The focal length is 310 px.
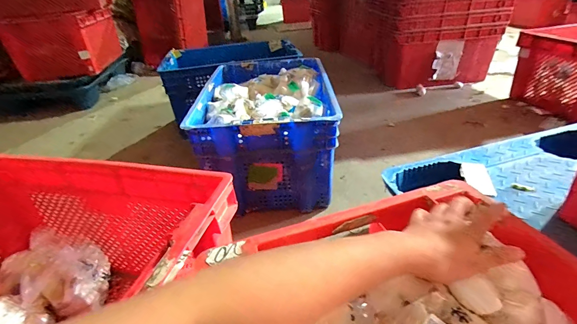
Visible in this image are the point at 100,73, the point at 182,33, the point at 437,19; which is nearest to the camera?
the point at 437,19

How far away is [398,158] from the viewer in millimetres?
1120

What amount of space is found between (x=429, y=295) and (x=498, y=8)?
176.1 cm

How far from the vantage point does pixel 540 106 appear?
1.409 meters

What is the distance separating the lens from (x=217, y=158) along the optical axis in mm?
840

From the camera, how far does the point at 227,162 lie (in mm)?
844

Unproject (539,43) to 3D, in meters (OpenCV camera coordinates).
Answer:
(1.082, -0.513, 1.345)

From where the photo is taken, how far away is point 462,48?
1.650 m

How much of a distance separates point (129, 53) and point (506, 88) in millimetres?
2528

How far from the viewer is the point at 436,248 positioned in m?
0.329

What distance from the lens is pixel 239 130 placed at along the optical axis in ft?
2.509

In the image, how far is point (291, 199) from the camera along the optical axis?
0.916m

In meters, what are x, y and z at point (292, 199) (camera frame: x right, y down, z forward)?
(0.011, 0.112, 0.916)

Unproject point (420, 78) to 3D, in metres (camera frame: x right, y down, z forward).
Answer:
(0.727, -0.459, 1.709)

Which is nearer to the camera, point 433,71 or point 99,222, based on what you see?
point 99,222

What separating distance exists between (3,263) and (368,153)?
1112 mm

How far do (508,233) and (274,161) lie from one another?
548mm

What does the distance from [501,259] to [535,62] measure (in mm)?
1481

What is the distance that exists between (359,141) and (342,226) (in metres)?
0.911

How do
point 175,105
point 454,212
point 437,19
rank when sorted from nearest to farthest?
point 454,212, point 175,105, point 437,19

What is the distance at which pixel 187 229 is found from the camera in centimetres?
43.2

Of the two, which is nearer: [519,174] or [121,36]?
[519,174]

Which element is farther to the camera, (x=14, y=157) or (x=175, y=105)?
(x=175, y=105)
